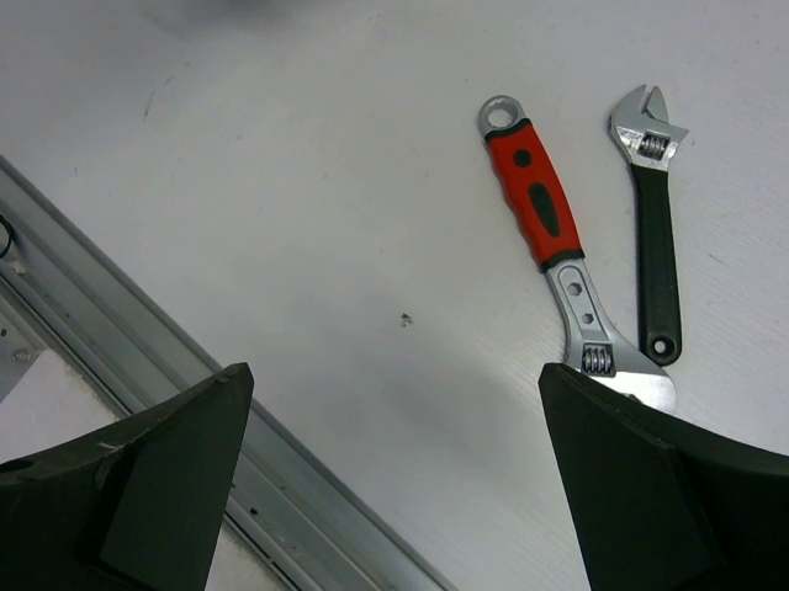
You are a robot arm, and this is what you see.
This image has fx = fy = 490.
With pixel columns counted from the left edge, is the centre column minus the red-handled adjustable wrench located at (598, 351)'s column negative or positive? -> negative
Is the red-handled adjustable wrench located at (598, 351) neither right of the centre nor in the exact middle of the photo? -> no
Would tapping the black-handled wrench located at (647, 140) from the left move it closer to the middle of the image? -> no
